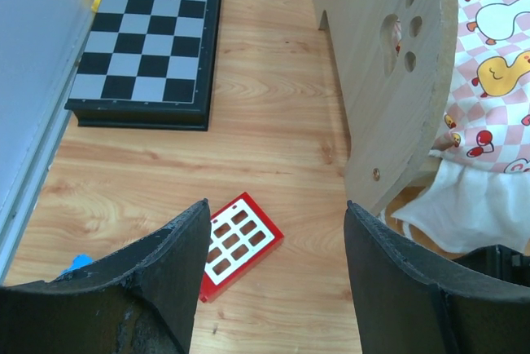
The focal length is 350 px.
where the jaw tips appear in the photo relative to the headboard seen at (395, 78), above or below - below
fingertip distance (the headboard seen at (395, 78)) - 18 cm
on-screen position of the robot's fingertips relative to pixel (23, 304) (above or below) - above
